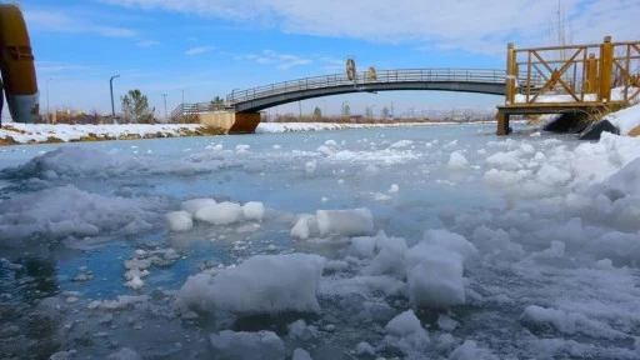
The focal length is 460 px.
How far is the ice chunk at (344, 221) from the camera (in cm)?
270.7
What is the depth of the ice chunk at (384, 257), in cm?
200.2
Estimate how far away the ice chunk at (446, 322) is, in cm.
148.1
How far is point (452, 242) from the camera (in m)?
2.137
